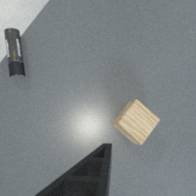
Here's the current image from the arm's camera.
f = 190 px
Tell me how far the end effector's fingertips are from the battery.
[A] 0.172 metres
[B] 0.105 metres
[A]
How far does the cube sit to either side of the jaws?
0.004 metres left.
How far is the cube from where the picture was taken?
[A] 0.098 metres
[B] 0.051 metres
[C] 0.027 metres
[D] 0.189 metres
[D]
